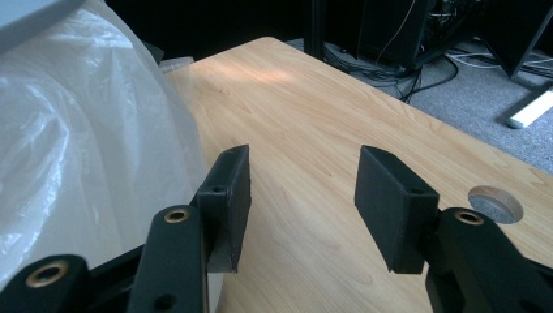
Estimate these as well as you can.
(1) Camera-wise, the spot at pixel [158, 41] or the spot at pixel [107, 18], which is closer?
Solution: The spot at pixel [107, 18]
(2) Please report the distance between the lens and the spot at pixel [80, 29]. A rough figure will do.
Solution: 4 inches
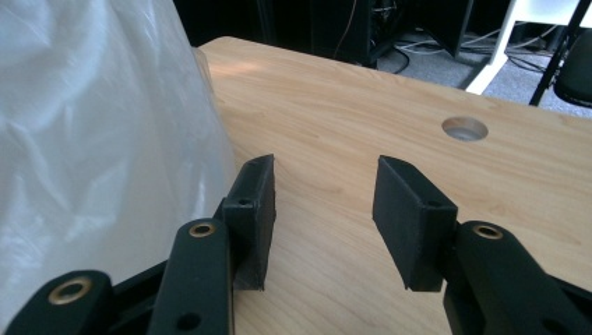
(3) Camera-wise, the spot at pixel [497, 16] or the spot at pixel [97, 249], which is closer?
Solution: The spot at pixel [97, 249]
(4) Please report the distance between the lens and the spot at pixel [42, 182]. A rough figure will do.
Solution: 3 inches
